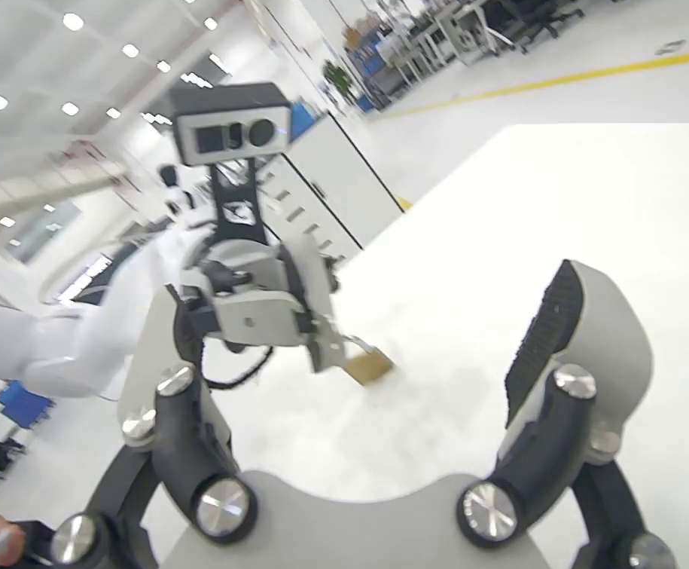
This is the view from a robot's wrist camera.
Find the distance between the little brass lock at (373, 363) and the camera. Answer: 37.6 cm
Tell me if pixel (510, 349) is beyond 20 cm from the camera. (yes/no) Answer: yes
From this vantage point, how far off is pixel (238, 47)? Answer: 556.9 cm
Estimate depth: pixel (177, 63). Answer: 542.5 cm
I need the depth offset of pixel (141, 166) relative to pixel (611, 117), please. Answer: 390.9 cm
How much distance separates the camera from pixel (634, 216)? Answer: 29.6 cm
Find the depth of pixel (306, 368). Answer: 50.2 cm
